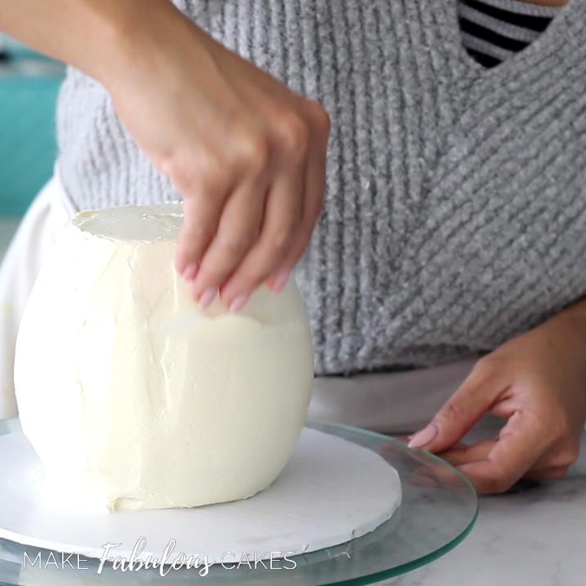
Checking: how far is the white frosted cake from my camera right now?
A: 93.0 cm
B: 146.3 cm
A
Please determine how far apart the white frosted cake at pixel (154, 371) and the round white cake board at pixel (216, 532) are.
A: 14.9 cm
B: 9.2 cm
B
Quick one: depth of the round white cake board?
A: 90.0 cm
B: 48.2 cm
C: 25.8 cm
A
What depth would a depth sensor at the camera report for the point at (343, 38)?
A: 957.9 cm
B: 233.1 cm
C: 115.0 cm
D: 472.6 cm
C
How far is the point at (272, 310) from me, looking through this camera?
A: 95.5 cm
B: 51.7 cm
A
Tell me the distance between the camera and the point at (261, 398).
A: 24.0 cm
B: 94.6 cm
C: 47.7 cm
B
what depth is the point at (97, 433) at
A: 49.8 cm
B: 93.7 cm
B
